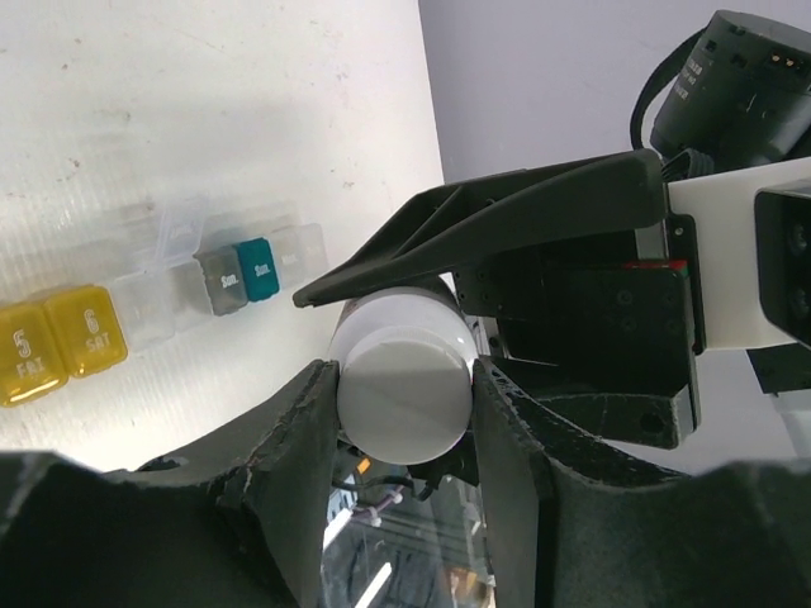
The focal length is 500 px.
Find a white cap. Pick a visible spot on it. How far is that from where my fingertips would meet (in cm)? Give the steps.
Where the fingertips would meet: pixel (406, 369), depth ≈ 14.9 cm
White cap: pixel (406, 386), depth ≈ 13.8 cm
Forward = object depth - fingertip depth = 13.8 - 14.9 = -1.1 cm
Right of the fingertips ≈ 0.0 cm
Down from the fingertips ≈ 0.4 cm
Total distance = √(forward² + right² + down²) = √((-1.1)² + 0.0² + 0.4²) = 1.2 cm
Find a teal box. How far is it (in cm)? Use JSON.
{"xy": [256, 269], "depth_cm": 32.6}
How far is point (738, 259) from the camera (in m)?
0.15
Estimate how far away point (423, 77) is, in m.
0.57
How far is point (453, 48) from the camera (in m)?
0.60
